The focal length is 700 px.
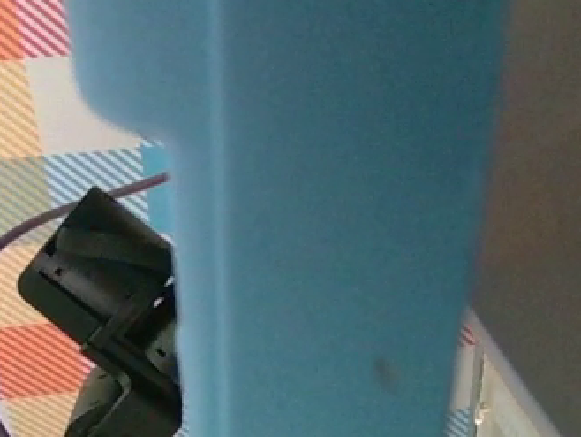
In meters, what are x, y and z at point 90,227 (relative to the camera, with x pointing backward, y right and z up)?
(-0.355, -0.103, -0.005)

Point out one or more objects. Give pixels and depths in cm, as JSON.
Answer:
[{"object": "lid", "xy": [327, 142], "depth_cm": 4.2}]

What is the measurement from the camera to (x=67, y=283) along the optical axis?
1.174 ft

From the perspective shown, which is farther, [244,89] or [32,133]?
[32,133]

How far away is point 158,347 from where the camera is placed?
0.371m

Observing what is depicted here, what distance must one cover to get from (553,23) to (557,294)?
126 millimetres

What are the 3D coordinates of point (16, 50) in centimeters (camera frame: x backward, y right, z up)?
(-57.5, -23.1, 14.2)

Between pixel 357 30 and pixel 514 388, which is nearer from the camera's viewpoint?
pixel 357 30

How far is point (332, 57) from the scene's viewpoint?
4.0cm

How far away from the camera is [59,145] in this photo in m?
0.614

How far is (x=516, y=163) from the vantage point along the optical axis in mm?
357

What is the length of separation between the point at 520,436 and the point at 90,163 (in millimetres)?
494

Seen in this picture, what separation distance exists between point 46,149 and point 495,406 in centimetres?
52.6

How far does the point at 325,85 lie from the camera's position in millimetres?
41

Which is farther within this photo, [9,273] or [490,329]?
[9,273]

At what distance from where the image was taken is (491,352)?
0.915 ft

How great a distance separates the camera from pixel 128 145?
2.041ft
